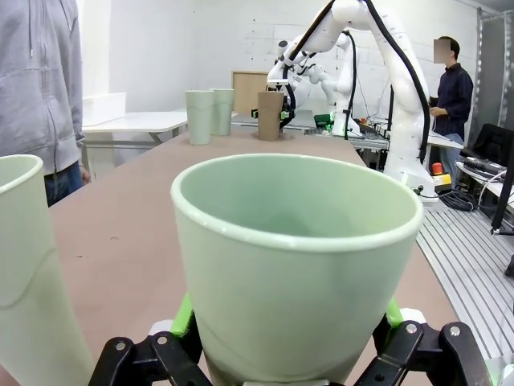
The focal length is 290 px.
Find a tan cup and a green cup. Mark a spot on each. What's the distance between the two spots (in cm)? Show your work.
Tan cup: pixel (270, 100), depth ~ 90.0 cm
Green cup: pixel (198, 100), depth ~ 78.7 cm
Gap across the image ~ 21.3 cm
Depth gap = 90.0 - 78.7 = 11.3 cm
Straight-line distance = sqrt(gap across the image**2 + depth gap**2) = sqrt(21.3**2 + 11.3**2) = 24.1 cm
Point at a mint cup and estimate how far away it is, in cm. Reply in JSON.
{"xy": [295, 253], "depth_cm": 6.1}
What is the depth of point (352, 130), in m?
2.002
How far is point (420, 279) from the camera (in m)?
0.302
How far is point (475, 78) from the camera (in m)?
2.836
